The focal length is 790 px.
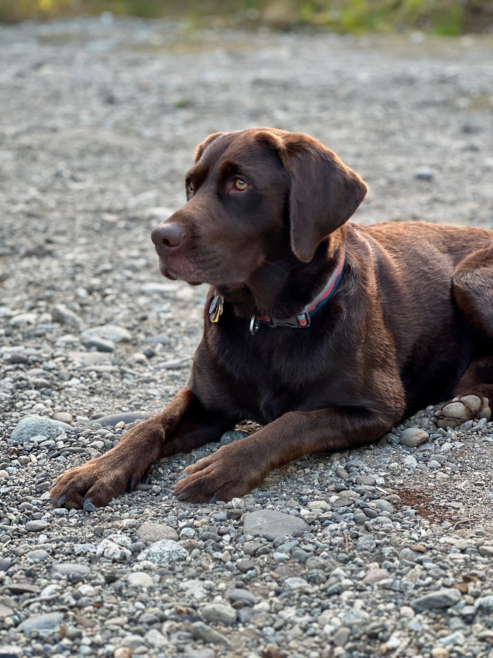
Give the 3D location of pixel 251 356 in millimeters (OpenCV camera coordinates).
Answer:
(25, 138, 3904)

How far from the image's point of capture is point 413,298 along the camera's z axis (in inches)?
174

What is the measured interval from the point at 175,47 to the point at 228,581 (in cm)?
1655

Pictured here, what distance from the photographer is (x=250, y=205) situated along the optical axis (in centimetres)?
364

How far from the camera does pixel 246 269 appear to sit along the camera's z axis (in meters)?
3.70

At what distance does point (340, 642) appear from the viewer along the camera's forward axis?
2484 mm

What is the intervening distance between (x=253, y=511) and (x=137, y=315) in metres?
2.76

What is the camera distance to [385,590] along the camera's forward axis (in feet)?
8.90

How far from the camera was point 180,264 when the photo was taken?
3578mm

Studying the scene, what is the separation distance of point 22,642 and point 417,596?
1.30 meters

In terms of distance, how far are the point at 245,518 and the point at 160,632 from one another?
2.43 feet

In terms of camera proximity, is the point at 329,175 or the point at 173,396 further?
the point at 173,396

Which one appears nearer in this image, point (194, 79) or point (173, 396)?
point (173, 396)

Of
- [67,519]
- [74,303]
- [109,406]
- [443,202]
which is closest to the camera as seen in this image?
[67,519]

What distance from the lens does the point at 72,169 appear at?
29.6 feet

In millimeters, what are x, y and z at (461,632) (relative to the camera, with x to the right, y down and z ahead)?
(678, 954, 2477)

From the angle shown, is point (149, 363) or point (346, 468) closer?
point (346, 468)

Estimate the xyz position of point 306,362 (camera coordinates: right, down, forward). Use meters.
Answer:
(0.29, 0.16, 3.78)

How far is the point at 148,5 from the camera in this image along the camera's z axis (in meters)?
23.6

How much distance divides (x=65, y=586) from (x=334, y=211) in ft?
6.44

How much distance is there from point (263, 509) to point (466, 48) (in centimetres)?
1506

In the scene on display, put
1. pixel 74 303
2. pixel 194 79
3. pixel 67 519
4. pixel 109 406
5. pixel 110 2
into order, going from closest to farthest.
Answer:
1. pixel 67 519
2. pixel 109 406
3. pixel 74 303
4. pixel 194 79
5. pixel 110 2

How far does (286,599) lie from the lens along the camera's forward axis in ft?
8.87
